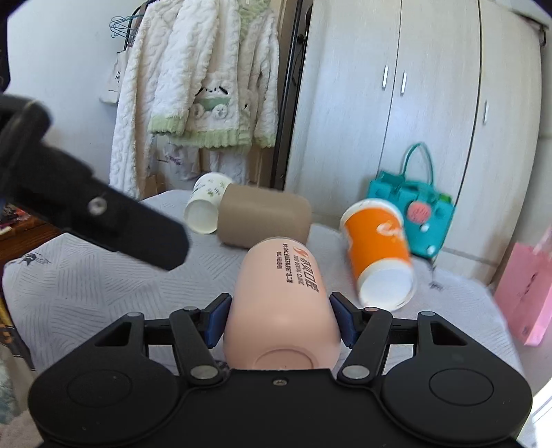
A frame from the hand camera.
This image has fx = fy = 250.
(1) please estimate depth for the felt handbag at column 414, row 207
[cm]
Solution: 69.1
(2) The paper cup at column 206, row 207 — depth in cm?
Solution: 32.0
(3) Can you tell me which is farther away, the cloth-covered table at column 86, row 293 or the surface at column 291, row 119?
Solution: surface at column 291, row 119
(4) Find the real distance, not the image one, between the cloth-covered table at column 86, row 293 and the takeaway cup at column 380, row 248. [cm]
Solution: 29.1
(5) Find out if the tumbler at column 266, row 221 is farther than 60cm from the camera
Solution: nope
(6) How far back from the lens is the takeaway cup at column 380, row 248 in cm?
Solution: 24.4
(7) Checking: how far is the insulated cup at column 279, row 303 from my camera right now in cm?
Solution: 10.8
